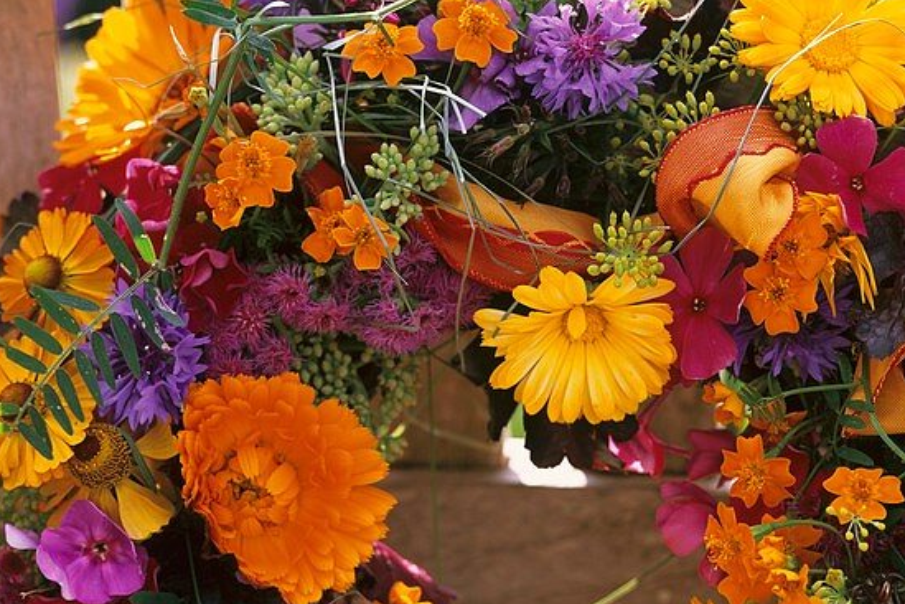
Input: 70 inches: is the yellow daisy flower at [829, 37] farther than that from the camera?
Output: nope
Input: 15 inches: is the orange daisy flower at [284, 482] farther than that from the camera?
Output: yep
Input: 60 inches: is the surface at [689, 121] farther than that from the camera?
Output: nope
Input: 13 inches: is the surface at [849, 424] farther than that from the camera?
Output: yep
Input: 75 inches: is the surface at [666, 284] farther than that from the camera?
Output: nope
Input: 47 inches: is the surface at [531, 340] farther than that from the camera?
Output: nope
